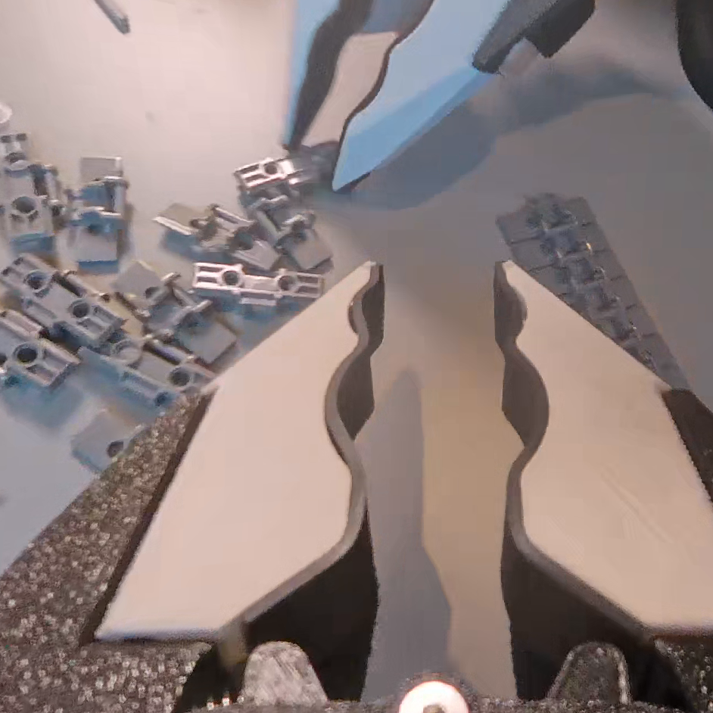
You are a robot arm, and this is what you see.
whether the spot at pixel <151, 274> is farther from the viewer than the spot at pixel <593, 338>
(Y/N)
Answer:
Y.
whether the spot at pixel <283, 615> is farther from the viewer than the spot at pixel <280, 297>
(Y/N)
Answer:
N.
whether the spot at pixel <356, 163> is farther from the viewer than the spot at pixel <577, 470>
(Y/N)
Answer:
Y.
So how far is the spot at pixel <577, 470> from the spot at pixel <356, 163> (millimeters)? Tell me briefly.
Answer:
147 millimetres or so.
From this vantage point, how far off is the spot at pixel <320, 596> (millimeters)? Tell me briefly.
Answer:
71 millimetres or so.
